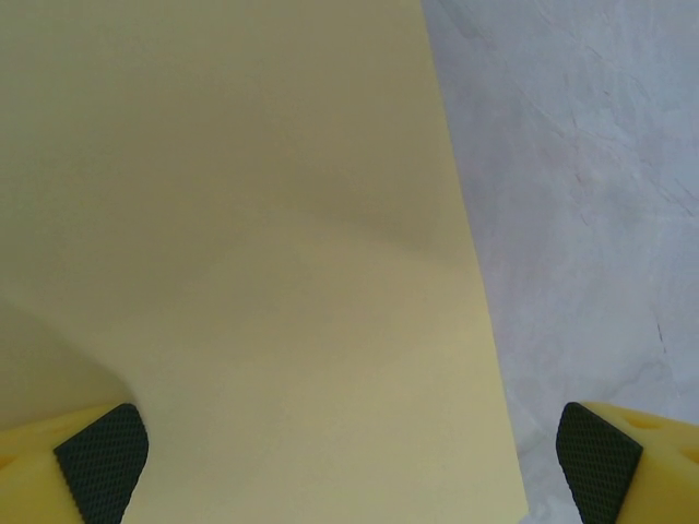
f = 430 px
Prompt: Please identify which of the spot at pixel (x=394, y=180) and the spot at pixel (x=612, y=374) is nearest the camera.
Response: The spot at pixel (x=394, y=180)

Prompt: What distance separates the spot at pixel (x=253, y=79) from the camera?
Response: 9.2 cm

Prompt: Tell me the distance between the camera and the spot at pixel (x=588, y=278).
Response: 15.5 cm

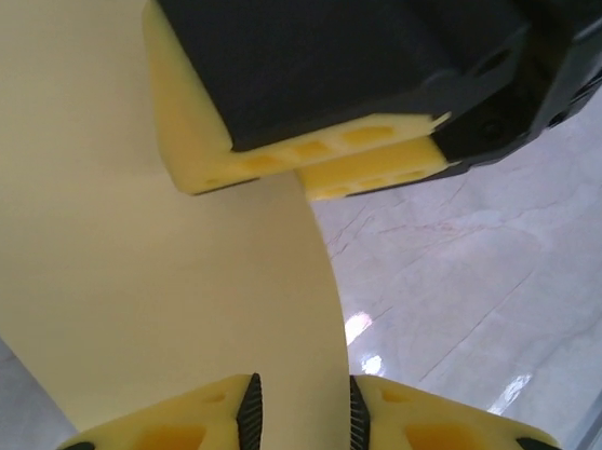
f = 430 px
Prompt: Please identify which of the spot at pixel (x=466, y=227) and the spot at pixel (x=112, y=54) is nearest the camera.
Response: The spot at pixel (x=112, y=54)

Prompt: What distance separates the spot at pixel (x=324, y=24) from the camera?
Response: 6.6 cm

Prompt: Tell me the distance between the camera and the spot at pixel (x=238, y=169).
Response: 8.7 cm

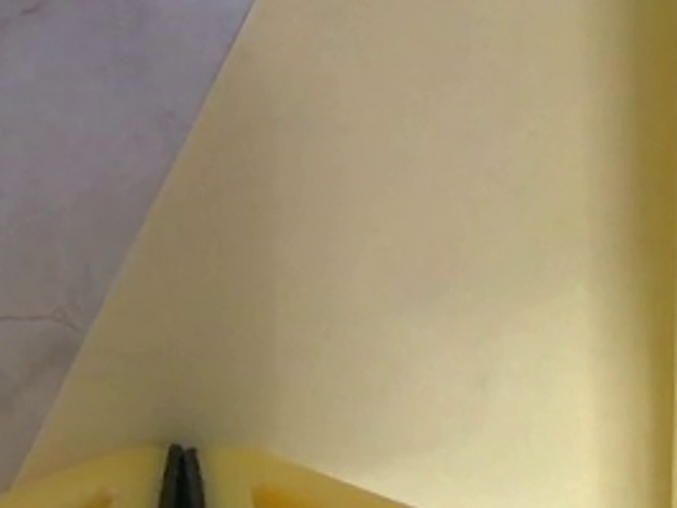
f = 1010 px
Prompt: What distance separates the spot at pixel (x=31, y=218) from the camera?
Response: 7.7 cm

Prompt: Tell me the distance between the camera and the spot at pixel (x=169, y=213).
Response: 8.2 cm

